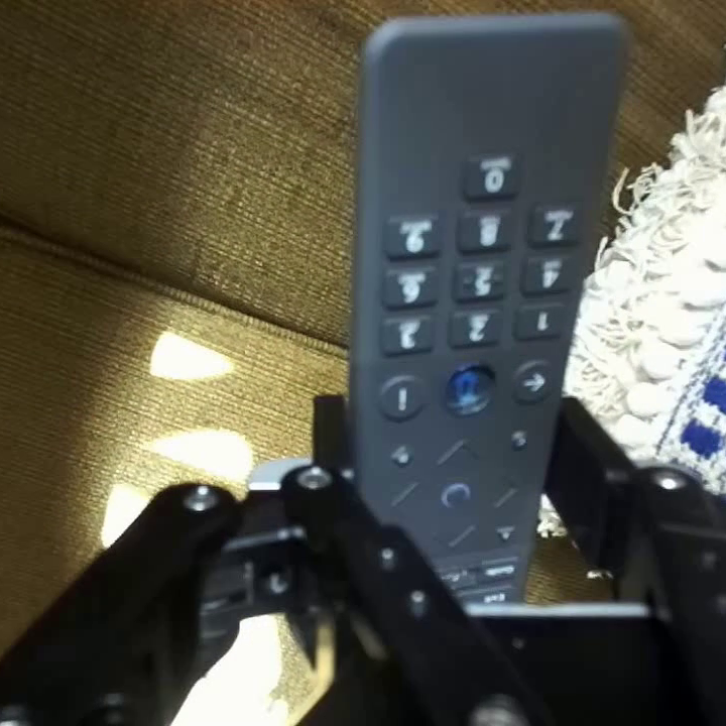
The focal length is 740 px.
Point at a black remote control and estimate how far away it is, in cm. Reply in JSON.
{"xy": [487, 89], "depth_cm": 11.7}
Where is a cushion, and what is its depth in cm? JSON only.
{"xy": [133, 122], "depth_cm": 37.4}
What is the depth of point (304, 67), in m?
0.37
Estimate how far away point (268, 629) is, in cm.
52.0
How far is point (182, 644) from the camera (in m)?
0.11
